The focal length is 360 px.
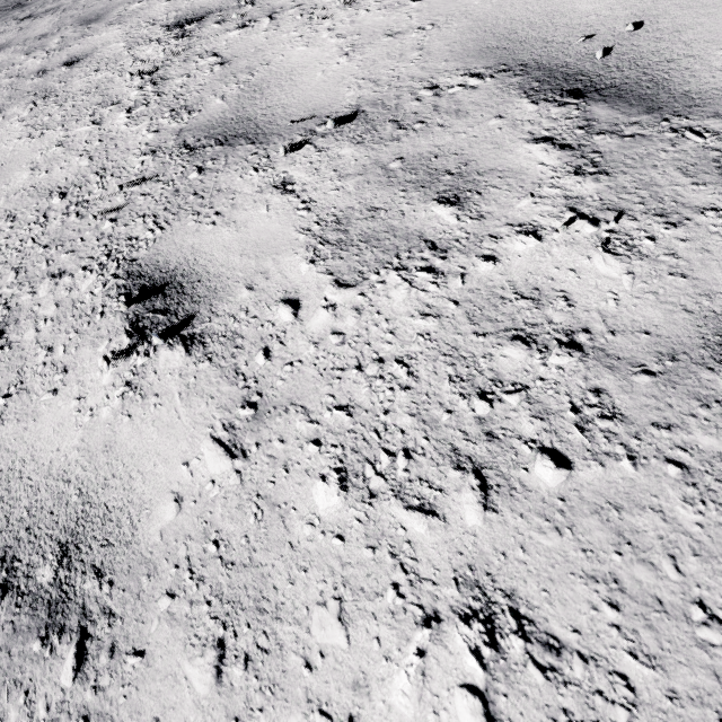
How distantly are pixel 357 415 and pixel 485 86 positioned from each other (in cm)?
160

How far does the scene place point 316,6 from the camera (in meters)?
2.55

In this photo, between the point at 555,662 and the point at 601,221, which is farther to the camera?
the point at 601,221

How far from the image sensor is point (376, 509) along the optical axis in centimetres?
91

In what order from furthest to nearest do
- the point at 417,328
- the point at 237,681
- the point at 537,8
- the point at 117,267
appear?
the point at 537,8, the point at 117,267, the point at 417,328, the point at 237,681

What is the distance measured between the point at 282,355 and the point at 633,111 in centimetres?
156

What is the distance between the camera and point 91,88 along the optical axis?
3.02 m

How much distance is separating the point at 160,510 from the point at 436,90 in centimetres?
204

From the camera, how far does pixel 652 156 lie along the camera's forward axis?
121cm

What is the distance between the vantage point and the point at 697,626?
0.67m

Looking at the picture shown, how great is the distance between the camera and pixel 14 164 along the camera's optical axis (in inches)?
103

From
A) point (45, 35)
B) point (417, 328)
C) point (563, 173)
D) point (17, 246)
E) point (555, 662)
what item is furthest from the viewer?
point (45, 35)

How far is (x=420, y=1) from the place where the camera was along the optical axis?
84.9 inches

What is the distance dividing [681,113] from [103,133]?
10.6ft

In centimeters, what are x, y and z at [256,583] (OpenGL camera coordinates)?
(-26, -55, -89)

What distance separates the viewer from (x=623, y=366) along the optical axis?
3.01 ft

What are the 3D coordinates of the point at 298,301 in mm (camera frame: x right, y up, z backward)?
(-227, 215, -1311)

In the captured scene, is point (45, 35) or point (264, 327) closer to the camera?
point (264, 327)

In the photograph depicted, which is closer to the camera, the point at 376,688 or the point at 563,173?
the point at 376,688

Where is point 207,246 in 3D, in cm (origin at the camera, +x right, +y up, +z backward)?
(-68, 51, -160)

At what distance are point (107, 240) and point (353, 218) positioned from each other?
1.30m

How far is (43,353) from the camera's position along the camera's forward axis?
1.50 metres

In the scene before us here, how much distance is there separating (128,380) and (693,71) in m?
2.39
